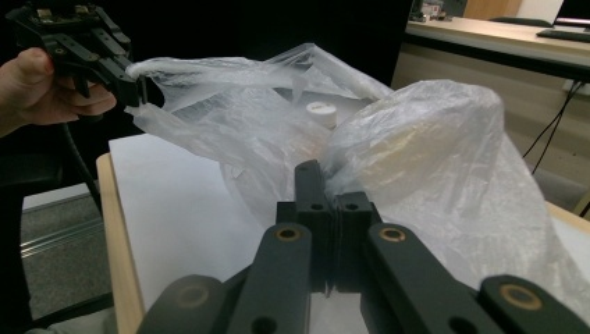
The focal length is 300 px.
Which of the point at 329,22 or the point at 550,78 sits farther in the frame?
the point at 329,22

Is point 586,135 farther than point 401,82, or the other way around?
point 401,82

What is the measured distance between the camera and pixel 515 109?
134.8cm

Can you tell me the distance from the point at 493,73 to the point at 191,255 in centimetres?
154.9

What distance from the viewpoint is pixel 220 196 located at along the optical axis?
0.429 metres

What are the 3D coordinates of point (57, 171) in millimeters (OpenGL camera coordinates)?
(-328, -7, -416)

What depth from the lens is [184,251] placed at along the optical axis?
1.131ft

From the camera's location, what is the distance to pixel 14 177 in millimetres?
393

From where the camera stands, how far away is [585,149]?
1207 mm

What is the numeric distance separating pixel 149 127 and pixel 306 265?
0.230m

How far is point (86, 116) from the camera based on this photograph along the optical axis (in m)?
0.316

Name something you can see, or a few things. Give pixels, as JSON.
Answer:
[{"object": "white cap", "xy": [320, 109]}]

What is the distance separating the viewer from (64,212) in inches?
56.08

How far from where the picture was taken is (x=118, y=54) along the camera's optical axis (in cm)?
24.8

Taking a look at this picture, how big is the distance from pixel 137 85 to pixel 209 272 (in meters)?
0.199

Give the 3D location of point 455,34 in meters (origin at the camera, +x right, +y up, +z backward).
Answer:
(0.726, 0.597, -1.353)

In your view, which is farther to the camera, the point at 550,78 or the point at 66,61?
the point at 550,78

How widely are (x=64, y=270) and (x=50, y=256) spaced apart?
121 millimetres
